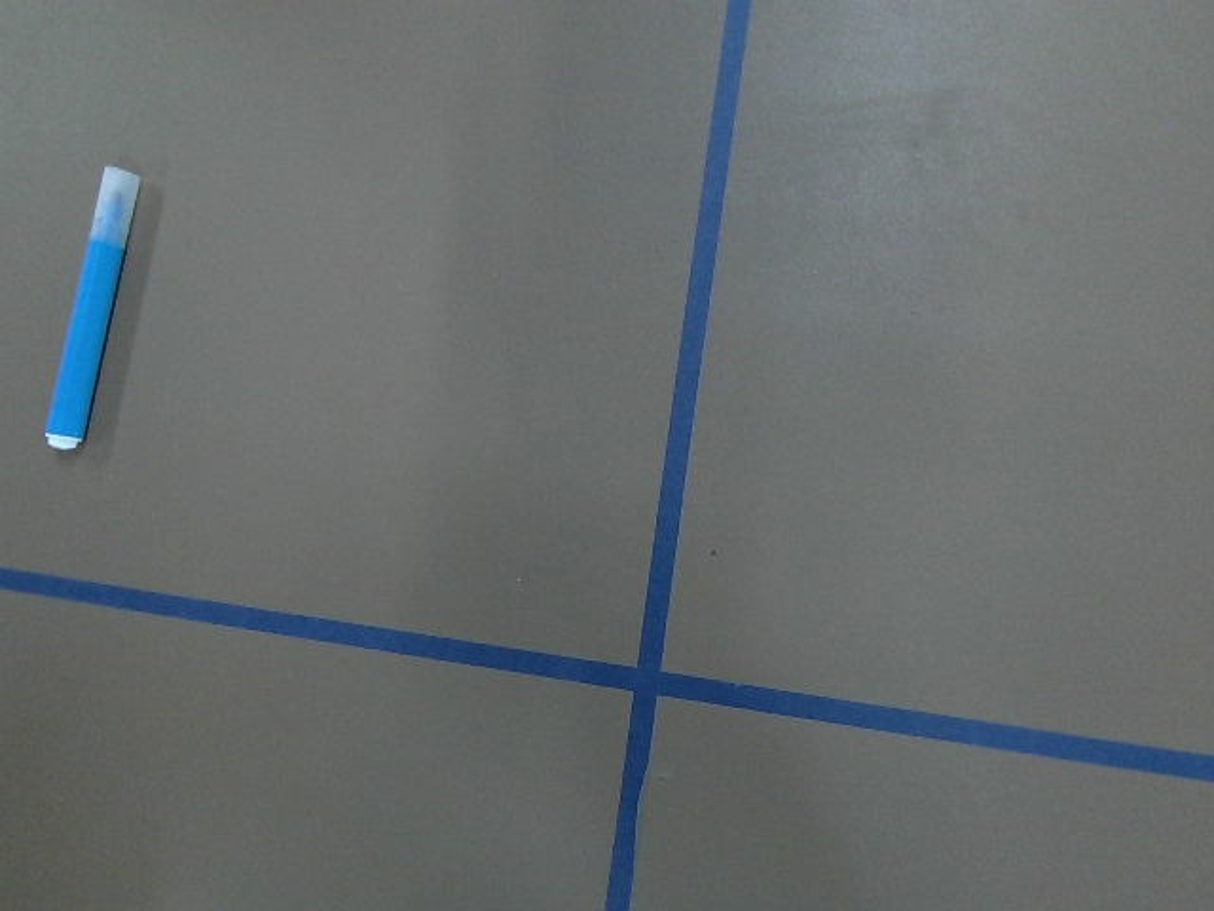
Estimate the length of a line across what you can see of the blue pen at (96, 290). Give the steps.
True size ≈ 13.4 cm
Edges: (61, 449), (123, 169)
Apparent size = √((123 − 61)² + (449 − 169)²) = 287 px
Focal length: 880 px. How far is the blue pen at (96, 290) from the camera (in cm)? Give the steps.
Depth = focal length × true size ÷ apparent size = 880 × 13.4 ÷ 287 = 41.1 cm
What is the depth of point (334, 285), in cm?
40.2
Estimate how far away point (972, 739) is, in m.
0.351
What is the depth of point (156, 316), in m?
0.414
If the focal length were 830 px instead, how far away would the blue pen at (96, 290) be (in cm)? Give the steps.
Depth = focal length × true size ÷ apparent size = 830 × 13.4 ÷ 287 = 38.8 cm
